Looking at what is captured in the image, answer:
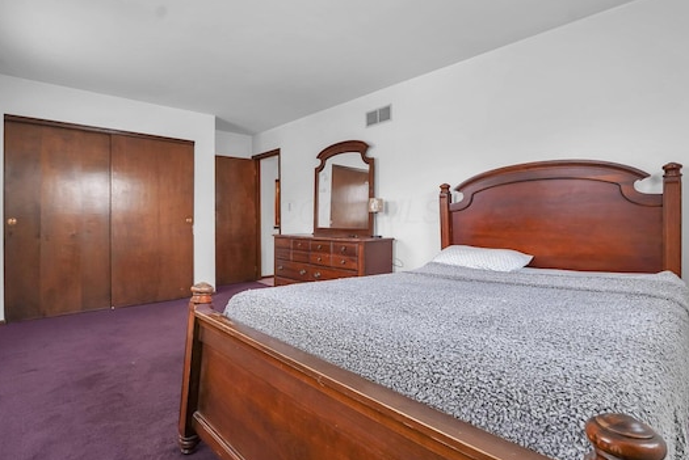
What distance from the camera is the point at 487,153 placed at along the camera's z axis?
3080 millimetres

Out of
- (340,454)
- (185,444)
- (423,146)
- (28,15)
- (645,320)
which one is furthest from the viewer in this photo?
(423,146)

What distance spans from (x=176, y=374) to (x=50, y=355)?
1156 mm

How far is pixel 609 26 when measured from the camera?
243 cm

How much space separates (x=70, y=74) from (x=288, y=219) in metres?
2.87

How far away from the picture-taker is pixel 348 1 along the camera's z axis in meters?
2.40

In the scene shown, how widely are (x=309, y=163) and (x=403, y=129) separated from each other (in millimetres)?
1625

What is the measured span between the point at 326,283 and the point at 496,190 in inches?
68.9

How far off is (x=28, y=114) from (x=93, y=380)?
2.97m

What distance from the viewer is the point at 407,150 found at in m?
3.71

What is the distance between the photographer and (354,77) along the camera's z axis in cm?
368

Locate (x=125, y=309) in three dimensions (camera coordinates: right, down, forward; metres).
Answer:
(-2.43, 0.88, 4.37)

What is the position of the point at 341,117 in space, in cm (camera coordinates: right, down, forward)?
(-2, -136, 446)

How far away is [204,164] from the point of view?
5003 millimetres

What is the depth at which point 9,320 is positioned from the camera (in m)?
3.88

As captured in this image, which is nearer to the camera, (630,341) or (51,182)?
(630,341)

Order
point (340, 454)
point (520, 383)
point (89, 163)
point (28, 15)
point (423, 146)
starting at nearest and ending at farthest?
point (520, 383) → point (340, 454) → point (28, 15) → point (423, 146) → point (89, 163)

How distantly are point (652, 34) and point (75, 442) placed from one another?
3912mm

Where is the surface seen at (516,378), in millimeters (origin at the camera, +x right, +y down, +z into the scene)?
(359, 306, 790)

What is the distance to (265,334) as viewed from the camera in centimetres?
143

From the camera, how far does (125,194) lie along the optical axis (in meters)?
4.43

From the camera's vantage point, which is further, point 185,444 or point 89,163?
point 89,163

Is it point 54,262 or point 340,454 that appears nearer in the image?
point 340,454
